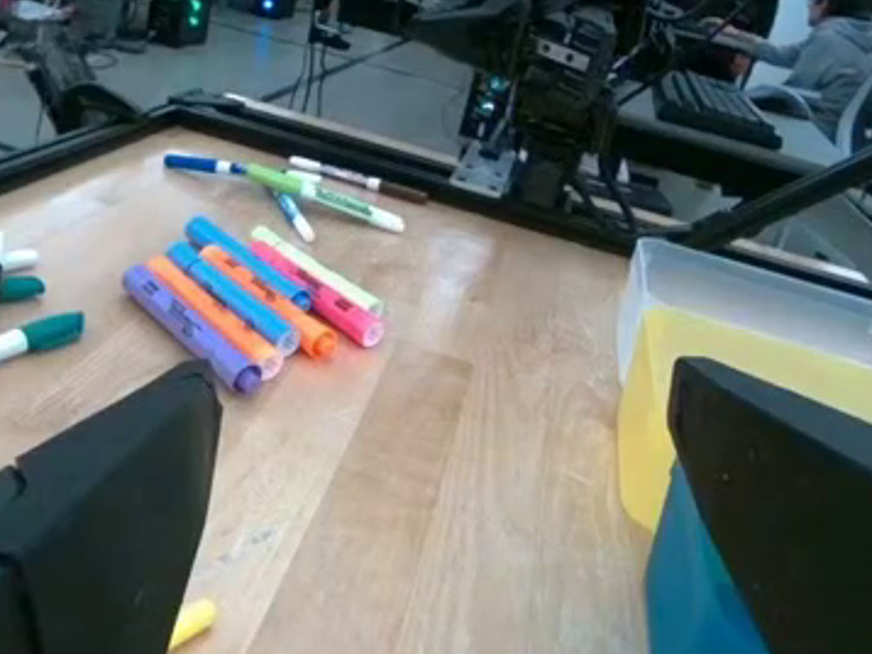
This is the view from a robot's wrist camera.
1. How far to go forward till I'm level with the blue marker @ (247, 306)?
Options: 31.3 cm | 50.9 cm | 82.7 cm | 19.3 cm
31.3 cm
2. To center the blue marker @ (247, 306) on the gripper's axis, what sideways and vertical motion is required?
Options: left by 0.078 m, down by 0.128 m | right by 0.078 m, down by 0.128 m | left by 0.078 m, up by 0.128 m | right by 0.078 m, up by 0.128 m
left by 0.078 m, down by 0.128 m
